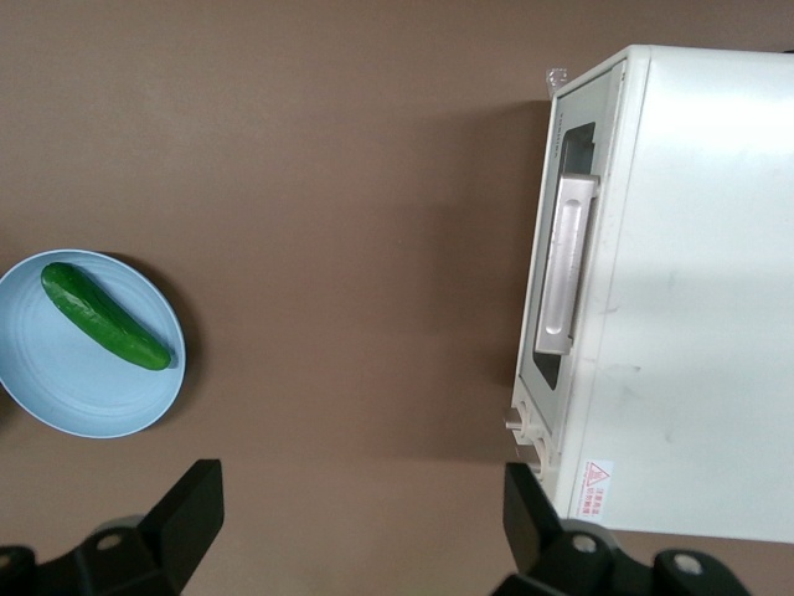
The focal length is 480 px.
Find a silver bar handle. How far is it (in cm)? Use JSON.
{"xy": [577, 189], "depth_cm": 33.5}
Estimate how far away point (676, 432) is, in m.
0.360
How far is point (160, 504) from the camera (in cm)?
11.1
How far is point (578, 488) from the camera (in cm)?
37.3
